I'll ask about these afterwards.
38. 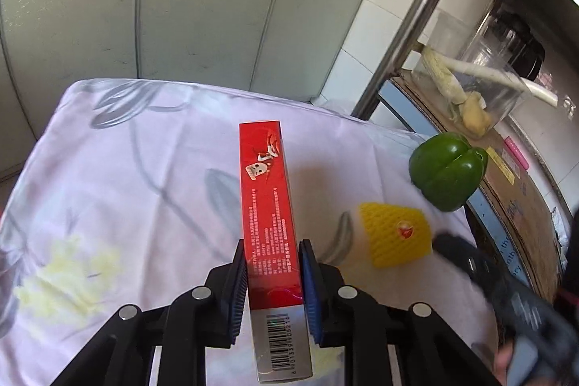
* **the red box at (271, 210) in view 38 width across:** 2 cm.
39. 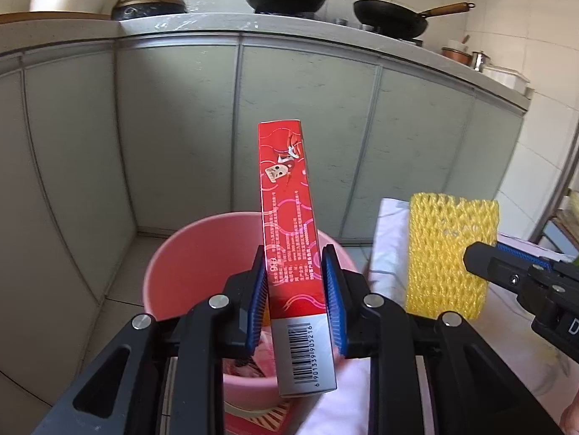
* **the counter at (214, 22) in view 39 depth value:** 54 cm.
